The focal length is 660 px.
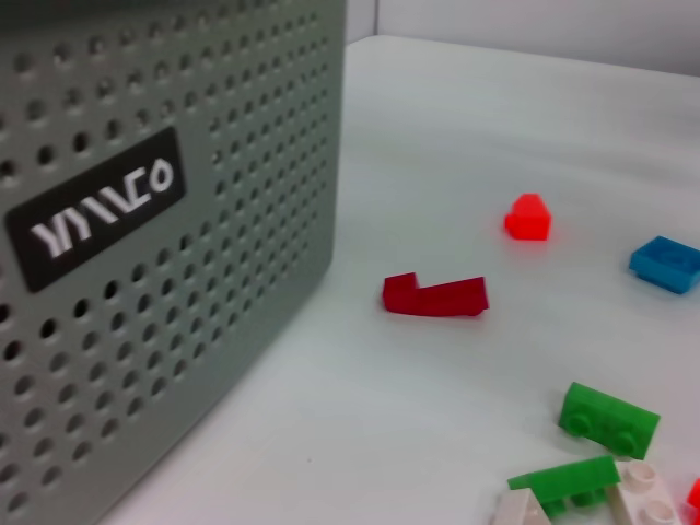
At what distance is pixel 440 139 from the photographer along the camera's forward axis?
526 mm

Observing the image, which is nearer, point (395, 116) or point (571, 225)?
point (571, 225)

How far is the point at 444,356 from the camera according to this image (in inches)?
11.34

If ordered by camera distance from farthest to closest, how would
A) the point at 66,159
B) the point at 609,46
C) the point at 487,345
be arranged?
the point at 609,46 > the point at 487,345 > the point at 66,159

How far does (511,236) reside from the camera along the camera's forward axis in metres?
0.39

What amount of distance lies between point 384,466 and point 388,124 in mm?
374

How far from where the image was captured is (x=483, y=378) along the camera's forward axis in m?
0.28

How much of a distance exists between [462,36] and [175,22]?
27.83 inches

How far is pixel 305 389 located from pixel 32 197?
5.71 inches

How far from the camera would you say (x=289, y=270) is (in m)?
0.28

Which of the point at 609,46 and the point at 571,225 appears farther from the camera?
the point at 609,46

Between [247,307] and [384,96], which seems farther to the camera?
[384,96]

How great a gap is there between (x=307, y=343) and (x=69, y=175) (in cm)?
15.5

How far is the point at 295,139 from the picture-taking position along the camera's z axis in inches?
10.08

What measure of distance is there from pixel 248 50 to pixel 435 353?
149 mm

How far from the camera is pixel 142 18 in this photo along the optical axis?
0.16 m

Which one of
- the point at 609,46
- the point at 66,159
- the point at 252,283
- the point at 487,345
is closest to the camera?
the point at 66,159

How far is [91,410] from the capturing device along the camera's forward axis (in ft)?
0.59

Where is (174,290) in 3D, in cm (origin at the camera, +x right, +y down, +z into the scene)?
(-5.1, 0.7, 20.2)

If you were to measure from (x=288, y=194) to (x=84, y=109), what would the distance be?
0.11 m

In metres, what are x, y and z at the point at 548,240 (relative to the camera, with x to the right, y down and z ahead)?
(0.118, -0.016, 0.384)

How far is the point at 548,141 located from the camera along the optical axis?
0.53 meters

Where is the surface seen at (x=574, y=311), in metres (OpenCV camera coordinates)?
(0.111, 0.021, 0.322)
